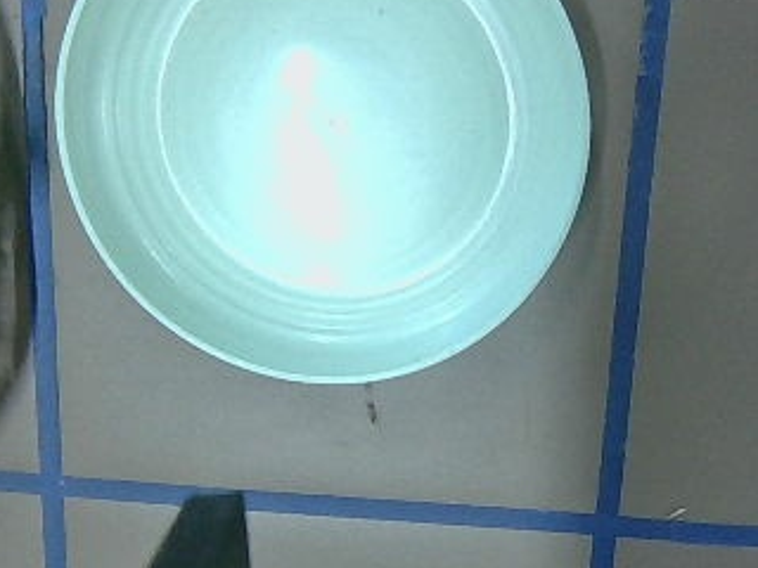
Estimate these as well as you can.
required lateral move for the plate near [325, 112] = left
end effector approach offset of the plate = 27.5cm
Up/down to aim the jaws at the plate (camera frame) = up
